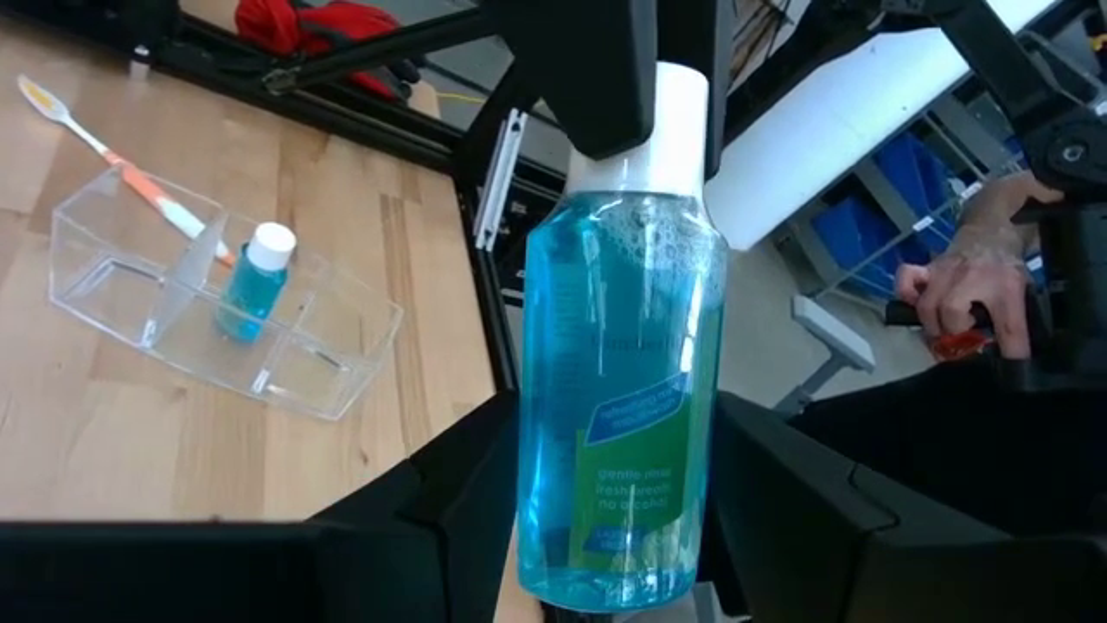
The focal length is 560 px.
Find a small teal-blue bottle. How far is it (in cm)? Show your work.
Pixel: (628, 244)
Opposite edges: (525, 331), (718, 343)
Apparent size = √((718 - 525)² + (343 - 331)²) = 193 px
True size ≈ 3.3 cm
Depth = focal length · true size / apparent size = 560 · 3.3 / 193 = 9.6 cm
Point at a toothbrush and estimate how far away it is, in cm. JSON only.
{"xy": [47, 104], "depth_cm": 39.8}
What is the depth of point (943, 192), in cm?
326.6
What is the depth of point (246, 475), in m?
0.339
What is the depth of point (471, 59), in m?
2.969
